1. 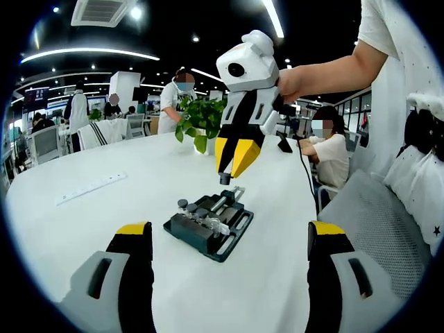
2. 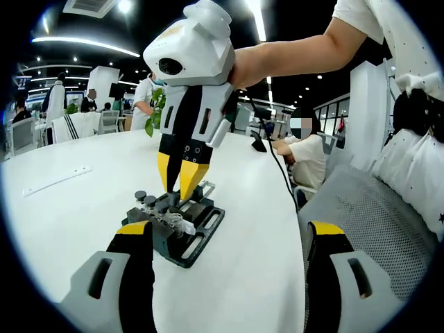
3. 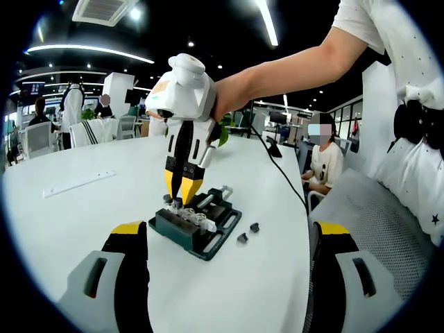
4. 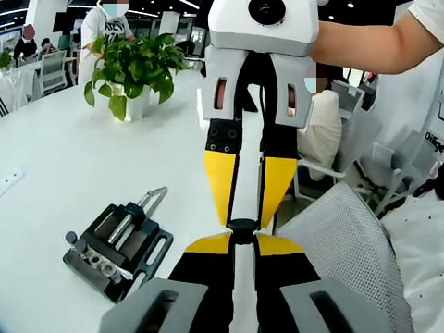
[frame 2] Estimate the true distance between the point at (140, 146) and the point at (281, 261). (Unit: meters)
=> 0.771
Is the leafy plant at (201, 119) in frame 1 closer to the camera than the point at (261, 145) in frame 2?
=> Yep.
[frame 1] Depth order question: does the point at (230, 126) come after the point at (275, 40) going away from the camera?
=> Nope.
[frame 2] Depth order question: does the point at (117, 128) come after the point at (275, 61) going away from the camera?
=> Yep.
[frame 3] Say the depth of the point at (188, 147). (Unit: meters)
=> 0.212
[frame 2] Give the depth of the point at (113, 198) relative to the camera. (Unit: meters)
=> 0.238
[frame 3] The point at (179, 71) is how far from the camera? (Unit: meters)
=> 0.128
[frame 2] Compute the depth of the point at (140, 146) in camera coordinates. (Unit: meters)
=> 0.669
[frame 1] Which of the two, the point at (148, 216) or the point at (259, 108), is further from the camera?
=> point at (148, 216)
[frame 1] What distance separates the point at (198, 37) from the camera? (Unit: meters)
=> 2.764
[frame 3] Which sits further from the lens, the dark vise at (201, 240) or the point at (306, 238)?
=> point at (306, 238)
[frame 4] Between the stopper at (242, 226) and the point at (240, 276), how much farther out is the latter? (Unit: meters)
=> 0.140
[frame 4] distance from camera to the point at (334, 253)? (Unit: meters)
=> 0.214
